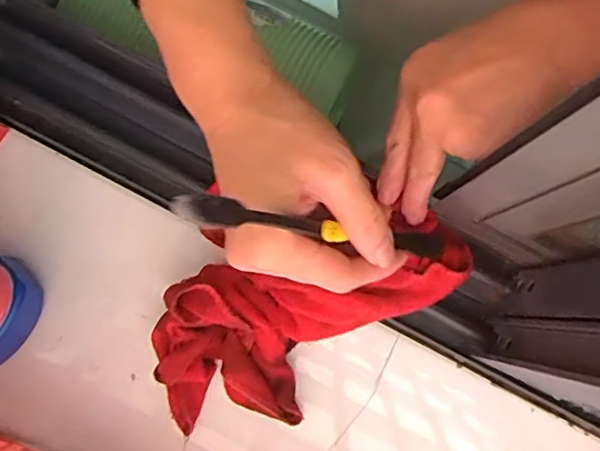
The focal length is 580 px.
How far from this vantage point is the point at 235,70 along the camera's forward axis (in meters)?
0.259

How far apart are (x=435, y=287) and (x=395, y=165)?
0.285ft

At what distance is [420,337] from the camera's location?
41.2 centimetres

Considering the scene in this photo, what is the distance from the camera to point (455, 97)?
11.21 inches

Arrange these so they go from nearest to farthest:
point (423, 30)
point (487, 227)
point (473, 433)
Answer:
point (487, 227)
point (423, 30)
point (473, 433)

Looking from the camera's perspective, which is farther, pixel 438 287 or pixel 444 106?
pixel 438 287

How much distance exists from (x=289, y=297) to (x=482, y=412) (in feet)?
2.889

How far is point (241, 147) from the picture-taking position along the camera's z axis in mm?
258

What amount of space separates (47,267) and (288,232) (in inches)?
9.10

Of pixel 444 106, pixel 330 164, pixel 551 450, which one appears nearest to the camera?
pixel 330 164

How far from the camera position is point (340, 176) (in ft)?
0.853

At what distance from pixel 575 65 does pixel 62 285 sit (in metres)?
0.349

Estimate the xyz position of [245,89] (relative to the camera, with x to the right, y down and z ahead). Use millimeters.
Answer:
(-25, -61, 259)

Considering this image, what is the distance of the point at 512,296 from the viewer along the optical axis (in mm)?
361

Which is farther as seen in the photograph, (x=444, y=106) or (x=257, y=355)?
(x=257, y=355)

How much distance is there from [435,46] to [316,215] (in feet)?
0.359

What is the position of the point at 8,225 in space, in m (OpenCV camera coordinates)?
(-0.206, 0.000, 0.409)

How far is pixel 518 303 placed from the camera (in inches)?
13.68

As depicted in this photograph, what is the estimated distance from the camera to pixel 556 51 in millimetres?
274

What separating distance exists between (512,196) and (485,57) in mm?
71

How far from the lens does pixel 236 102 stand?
0.846ft

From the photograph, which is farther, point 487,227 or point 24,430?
point 24,430

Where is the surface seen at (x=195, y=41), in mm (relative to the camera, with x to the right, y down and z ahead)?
(-47, -83, 260)
